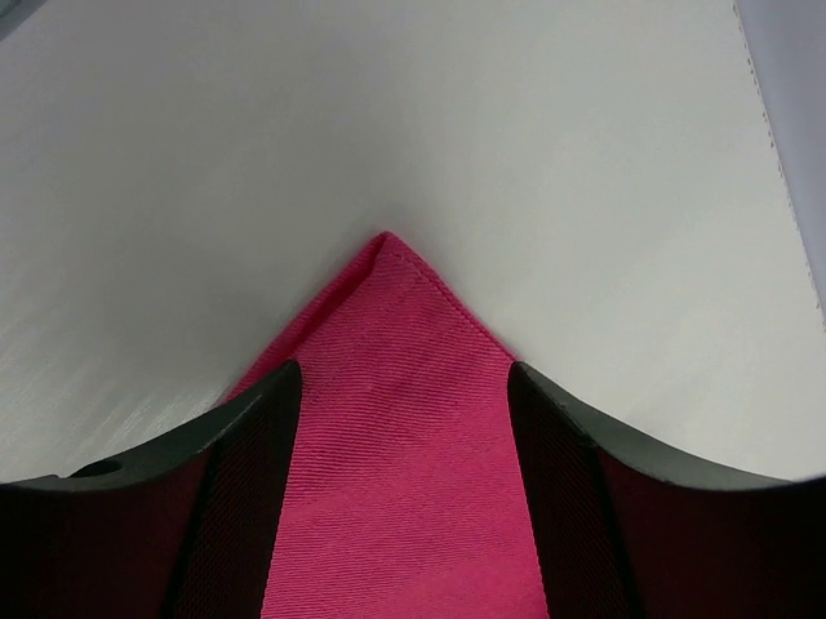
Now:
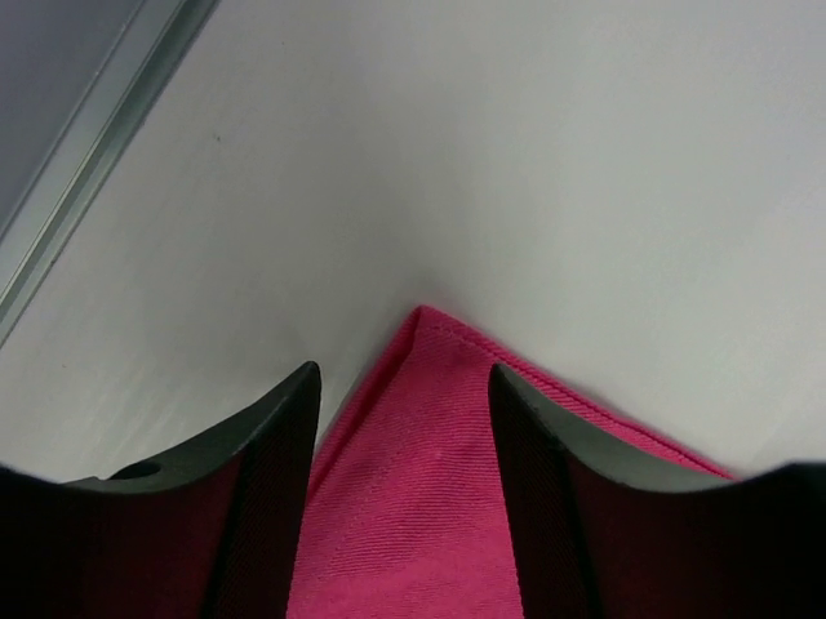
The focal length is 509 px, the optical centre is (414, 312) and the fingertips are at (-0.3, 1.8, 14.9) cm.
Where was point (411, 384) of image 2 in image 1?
[362, 308]
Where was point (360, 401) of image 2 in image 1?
[308, 317]
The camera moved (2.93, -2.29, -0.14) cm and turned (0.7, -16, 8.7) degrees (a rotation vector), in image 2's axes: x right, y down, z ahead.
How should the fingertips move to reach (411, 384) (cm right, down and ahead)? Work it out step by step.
Match in image 1: (362, 308)
Lens distortion: small
Corrected for the turn = (362, 308) rotated by (-0.7, 16, -8.7) degrees = (505, 311)
Disparity in x = 505 − 411 = 94 px
Pixels from centre = 505 − 414 = 91 px
Depth = (focal length × move right − pixels from centre × move ahead) / disparity = (509 × 2.93 − 91 × (-0.14)) / 94 = (1491.37 − (-12.74)) / 94 = 1504.11 / 94 = 16.0 cm
Right of the camera = (x − centre x) × depth / focal length = (411 − 414) × 16.0 / 509 = -0.1 cm
Down from the camera = (y − centre y) × depth / focal length = (384 − 312) × 16.0 / 509 = 2.3 cm
Offset = (right, down, depth) − fingertips = (-0.1, 2.3, 16.0) − (-0.3, 1.8, 14.9) = (0.2, 0.5, 1.1) cm
Between the fingers? maybe
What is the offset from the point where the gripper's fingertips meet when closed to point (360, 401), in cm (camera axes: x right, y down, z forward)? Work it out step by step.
Match in image 1: (308, 317)
Lens distortion: small
Corrected for the turn = (308, 317) rotated by (-0.7, 16, -8.7) degrees = (454, 328)
Disparity in x = 454 − 360 = 94 px
Pixels from centre = 454 − 414 = 40 px
Depth = (focal length × move right − pixels from centre × move ahead) / disparity = (509 × 2.93 − 40 × (-0.14)) / 94 = (1491.37 − (-5.6)) / 94 = 1496.97 / 94 = 15.9 cm
Right of the camera = (x − centre x) × depth / focal length = (360 − 414) × 15.9 / 509 = -1.7 cm
Down from the camera = (y − centre y) × depth / focal length = (401 − 312) × 15.9 / 509 = 2.8 cm
Offset = (right, down, depth) − fingertips = (-1.7, 2.8, 15.9) − (-0.3, 1.8, 14.9) = (-1.4, 1.0, 1.0) cm
Between the fingers? maybe
